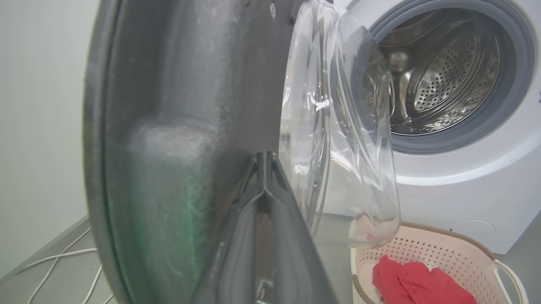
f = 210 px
Q1. Depth reading at the surface at <399, 32>?
A1. Roughly 40.9 cm from the viewpoint.

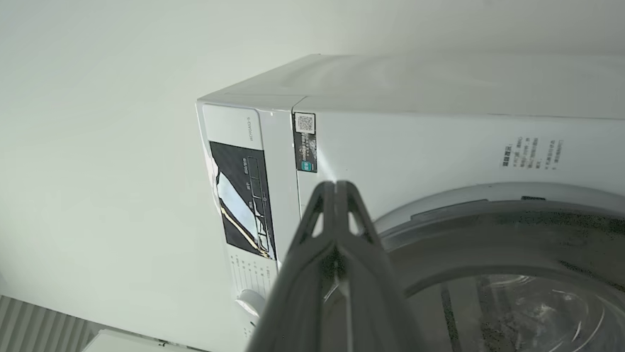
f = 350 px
Q2. Depth reading at the surface at <149, 339>?
A2. Roughly 178.3 cm from the viewpoint.

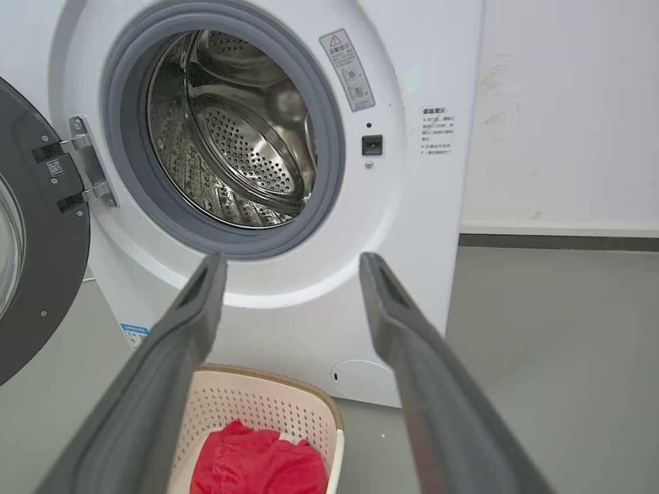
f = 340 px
Q3. Depth reading at the surface at <39, 442>?
A3. Roughly 58.2 cm from the viewpoint.

